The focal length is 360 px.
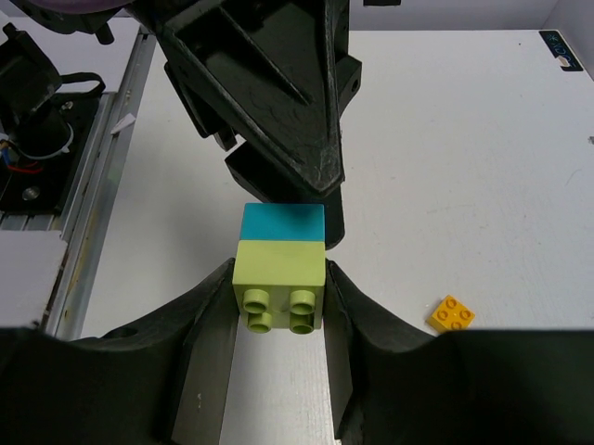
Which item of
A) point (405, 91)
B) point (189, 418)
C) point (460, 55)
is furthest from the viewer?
point (460, 55)

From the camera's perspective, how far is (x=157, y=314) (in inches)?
3.51

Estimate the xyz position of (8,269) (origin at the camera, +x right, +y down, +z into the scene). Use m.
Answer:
(-0.312, 0.045, 0.389)

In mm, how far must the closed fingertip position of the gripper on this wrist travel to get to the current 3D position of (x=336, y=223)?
37

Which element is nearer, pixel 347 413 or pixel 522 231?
pixel 347 413

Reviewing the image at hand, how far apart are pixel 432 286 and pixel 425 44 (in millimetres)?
439

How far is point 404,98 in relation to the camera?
1.775 feet

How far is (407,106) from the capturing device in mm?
533

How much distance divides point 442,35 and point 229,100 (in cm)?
63.9

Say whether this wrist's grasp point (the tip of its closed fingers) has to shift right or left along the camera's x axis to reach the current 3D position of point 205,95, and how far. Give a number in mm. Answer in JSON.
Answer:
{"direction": "left", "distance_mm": 28}

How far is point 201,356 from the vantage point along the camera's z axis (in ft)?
0.274

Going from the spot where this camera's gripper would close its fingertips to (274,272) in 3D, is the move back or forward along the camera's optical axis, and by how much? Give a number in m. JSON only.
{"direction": "back", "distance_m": 0.026}

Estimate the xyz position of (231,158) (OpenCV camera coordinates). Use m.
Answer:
(-0.035, -0.037, 0.193)

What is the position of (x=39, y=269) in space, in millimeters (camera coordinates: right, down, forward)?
(-280, 45, 390)

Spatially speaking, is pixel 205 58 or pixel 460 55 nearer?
pixel 205 58

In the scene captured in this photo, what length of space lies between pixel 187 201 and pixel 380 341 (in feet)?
1.322

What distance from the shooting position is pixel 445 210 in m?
0.440

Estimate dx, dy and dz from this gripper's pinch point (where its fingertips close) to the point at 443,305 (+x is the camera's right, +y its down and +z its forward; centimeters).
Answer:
(15.2, 6.1, 21.2)

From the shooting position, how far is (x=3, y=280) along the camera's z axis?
382 millimetres

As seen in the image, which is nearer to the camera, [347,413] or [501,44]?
[347,413]

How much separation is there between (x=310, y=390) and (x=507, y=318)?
217 millimetres

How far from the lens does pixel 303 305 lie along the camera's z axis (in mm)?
129

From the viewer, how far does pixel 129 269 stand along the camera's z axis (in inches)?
15.51

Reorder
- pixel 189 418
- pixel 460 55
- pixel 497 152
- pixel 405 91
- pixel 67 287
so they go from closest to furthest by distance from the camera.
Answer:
1. pixel 189 418
2. pixel 67 287
3. pixel 497 152
4. pixel 405 91
5. pixel 460 55

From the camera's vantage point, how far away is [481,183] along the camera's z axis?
46.3 centimetres

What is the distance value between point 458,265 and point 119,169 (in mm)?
430

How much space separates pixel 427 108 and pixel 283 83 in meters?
0.462
